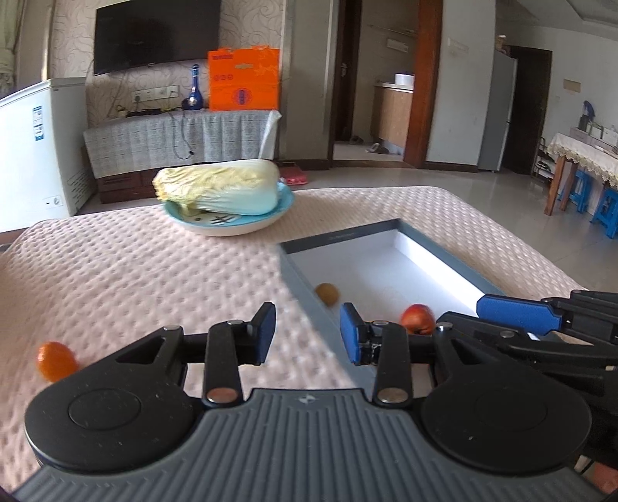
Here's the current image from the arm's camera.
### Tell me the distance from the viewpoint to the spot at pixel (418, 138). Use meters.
It's about 2.490m away.

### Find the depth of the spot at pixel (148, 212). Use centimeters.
Approximately 44.1cm.

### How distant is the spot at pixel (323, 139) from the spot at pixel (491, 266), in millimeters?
Best guess: 1985mm.

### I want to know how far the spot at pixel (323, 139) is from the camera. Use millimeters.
Approximately 2154mm.

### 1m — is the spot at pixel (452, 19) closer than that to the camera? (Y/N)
N

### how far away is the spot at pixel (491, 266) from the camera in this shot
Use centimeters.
Its depth is about 35.9cm.

